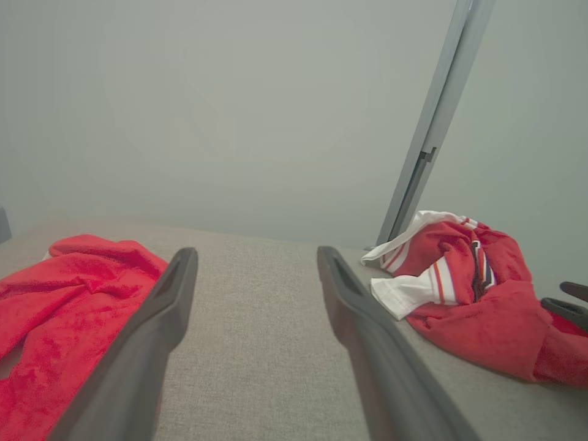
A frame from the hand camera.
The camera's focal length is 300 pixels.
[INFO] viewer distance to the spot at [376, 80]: 63 cm
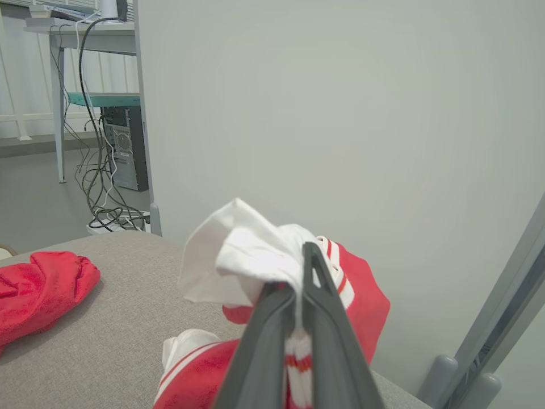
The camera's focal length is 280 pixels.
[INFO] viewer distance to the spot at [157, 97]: 83 cm
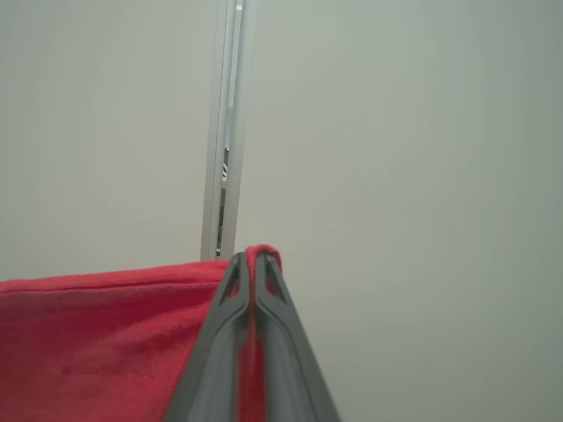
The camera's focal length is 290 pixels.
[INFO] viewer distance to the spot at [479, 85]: 60 cm
